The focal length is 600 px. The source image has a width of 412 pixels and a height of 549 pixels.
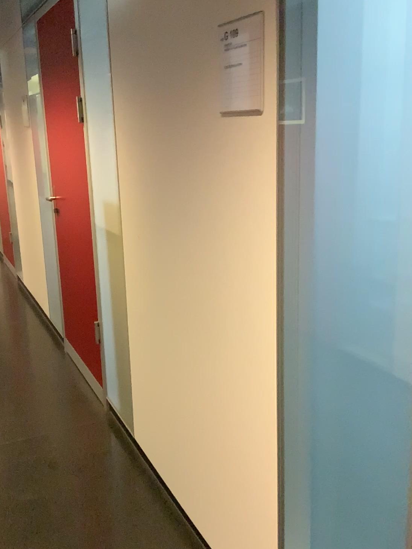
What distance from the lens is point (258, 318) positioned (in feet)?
5.04

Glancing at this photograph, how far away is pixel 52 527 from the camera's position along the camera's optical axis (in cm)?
228

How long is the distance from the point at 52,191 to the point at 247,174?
2609 millimetres

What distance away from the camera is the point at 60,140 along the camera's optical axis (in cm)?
366

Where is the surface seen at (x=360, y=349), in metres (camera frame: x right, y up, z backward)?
(0.34, -0.17, -1.34)

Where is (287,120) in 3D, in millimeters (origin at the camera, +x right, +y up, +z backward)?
(181, 346, -1344)

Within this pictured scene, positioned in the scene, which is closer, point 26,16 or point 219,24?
point 219,24

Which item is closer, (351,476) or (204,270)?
(351,476)

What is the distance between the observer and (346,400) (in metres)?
1.41

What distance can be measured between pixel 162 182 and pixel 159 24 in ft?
1.65

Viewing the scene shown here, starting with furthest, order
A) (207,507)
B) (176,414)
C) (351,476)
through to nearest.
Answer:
(176,414)
(207,507)
(351,476)

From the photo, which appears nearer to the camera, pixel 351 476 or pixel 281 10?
pixel 281 10

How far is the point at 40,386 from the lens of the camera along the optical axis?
3.52 meters

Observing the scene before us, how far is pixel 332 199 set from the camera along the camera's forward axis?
1378 mm

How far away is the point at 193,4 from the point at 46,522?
1901 millimetres

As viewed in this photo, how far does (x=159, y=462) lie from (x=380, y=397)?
4.64 feet

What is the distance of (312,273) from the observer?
144cm

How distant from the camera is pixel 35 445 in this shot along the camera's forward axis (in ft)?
9.38

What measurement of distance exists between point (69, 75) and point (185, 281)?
2.04 m

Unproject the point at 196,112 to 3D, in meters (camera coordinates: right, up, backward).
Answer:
(-0.03, 0.47, -1.72)

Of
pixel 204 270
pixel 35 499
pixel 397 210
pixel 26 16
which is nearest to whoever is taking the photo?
pixel 397 210

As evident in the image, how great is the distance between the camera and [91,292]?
3.14 meters

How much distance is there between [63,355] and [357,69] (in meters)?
3.17
